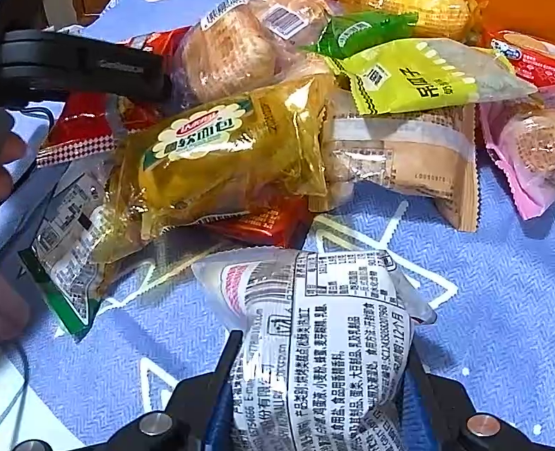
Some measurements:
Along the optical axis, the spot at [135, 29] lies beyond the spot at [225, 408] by 26.3 cm.
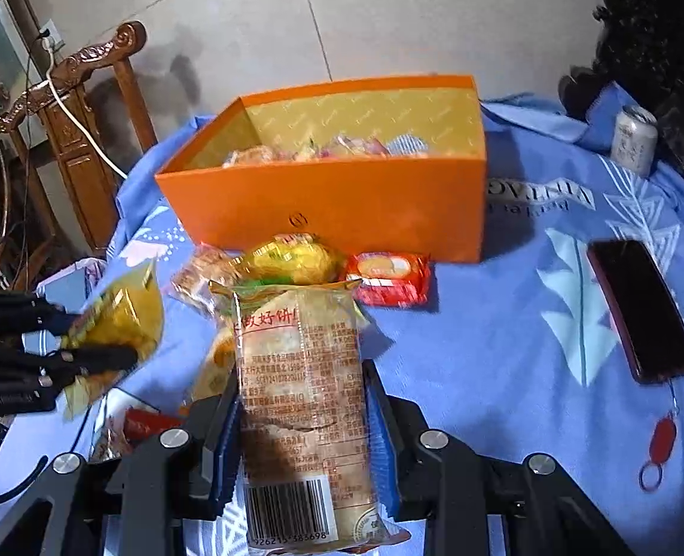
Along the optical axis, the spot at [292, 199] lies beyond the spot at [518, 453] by 11.9 cm.
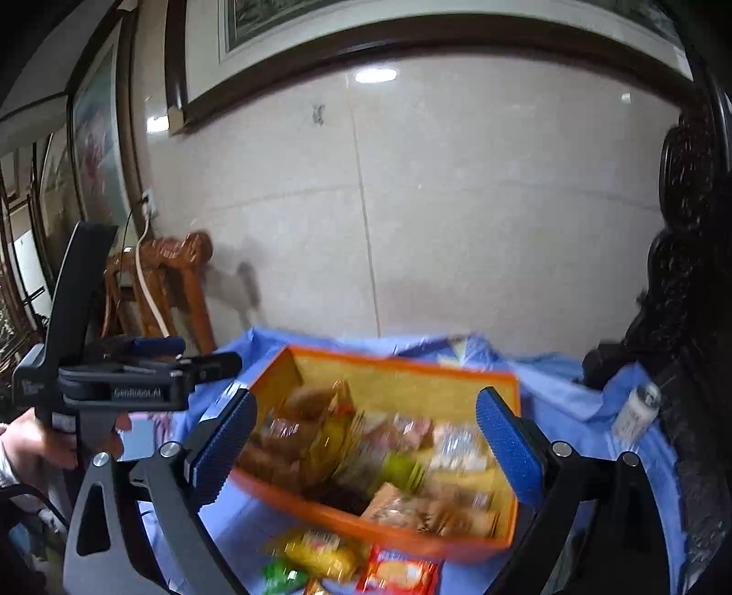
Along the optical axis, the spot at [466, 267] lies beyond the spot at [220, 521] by 14.9 cm.
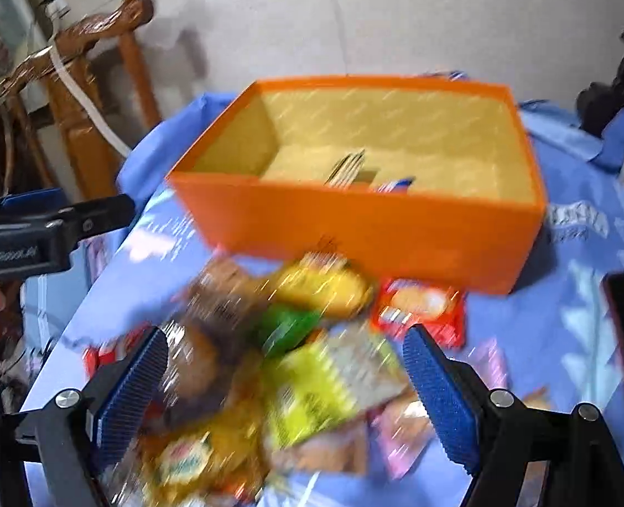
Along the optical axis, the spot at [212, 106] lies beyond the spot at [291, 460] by 36.8 cm.
